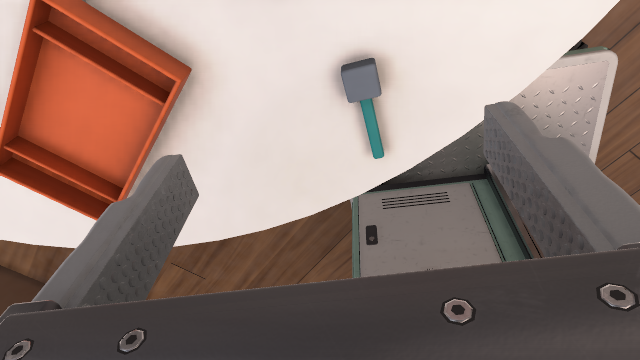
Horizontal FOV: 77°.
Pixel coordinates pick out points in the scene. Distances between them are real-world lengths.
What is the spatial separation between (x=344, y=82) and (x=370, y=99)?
23 mm

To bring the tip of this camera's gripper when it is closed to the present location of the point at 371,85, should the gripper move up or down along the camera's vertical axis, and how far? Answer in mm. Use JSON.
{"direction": "up", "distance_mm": 49}

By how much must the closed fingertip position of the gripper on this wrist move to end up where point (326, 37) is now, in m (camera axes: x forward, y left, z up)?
(0.098, 0.000, 0.078)

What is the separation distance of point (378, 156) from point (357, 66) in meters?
0.069

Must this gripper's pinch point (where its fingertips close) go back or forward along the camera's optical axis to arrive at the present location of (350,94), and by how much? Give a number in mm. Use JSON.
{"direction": "forward", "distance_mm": 103}

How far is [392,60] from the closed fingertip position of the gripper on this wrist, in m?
0.129

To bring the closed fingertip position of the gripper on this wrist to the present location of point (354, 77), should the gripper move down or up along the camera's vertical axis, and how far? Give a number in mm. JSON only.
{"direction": "up", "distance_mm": 53}

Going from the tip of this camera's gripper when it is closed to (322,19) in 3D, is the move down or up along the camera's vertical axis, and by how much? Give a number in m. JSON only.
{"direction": "up", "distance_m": 0.087}

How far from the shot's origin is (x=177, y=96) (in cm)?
27.2

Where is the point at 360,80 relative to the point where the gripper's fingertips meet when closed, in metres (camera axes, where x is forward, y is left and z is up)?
(0.098, -0.021, 0.051)

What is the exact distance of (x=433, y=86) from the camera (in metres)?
0.264

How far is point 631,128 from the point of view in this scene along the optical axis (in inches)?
41.50

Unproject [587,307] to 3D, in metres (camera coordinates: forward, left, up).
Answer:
(0.054, -0.036, -0.017)

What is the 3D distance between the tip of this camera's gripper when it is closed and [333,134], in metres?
0.138

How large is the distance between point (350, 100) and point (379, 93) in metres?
0.019

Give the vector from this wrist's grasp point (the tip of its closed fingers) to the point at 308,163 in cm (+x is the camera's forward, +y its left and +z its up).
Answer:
(15.2, 1.2, 0.2)

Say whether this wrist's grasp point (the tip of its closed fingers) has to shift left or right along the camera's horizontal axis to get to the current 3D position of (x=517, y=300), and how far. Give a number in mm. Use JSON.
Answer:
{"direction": "right", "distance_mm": 24}

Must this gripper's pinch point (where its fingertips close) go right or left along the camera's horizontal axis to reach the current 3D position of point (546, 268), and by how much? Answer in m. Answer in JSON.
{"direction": "right", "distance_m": 0.030}

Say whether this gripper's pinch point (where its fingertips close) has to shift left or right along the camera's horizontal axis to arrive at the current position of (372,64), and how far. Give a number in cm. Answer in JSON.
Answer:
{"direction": "right", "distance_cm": 2.8}

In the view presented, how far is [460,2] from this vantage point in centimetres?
23.4
